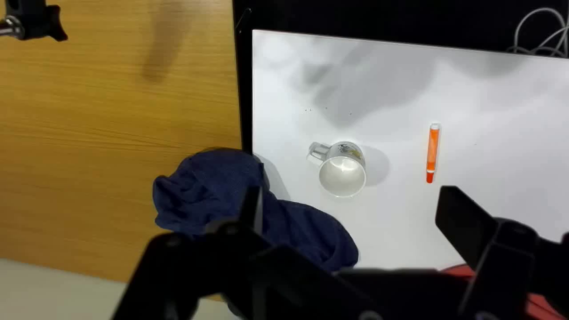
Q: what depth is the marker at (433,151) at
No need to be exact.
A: 26 inches.
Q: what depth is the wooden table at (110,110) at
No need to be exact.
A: 31 inches.
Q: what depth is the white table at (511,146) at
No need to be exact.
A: 25 inches.
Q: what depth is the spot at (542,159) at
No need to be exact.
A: 25 inches.
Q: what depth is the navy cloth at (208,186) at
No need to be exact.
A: 28 inches.
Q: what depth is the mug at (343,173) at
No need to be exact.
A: 28 inches.
